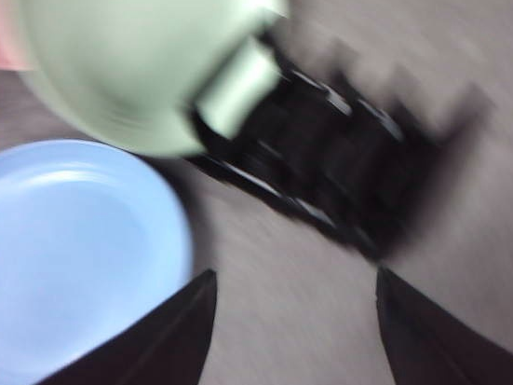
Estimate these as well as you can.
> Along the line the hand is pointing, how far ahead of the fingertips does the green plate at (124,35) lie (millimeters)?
205 millimeters
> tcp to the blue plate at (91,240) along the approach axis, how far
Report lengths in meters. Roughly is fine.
0.16 meters
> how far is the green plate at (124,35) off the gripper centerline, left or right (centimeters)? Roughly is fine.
12 centimeters to the left
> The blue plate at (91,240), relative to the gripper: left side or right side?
left
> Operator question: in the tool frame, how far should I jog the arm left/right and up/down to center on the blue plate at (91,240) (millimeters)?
145 millimeters to the left, 76 millimeters down
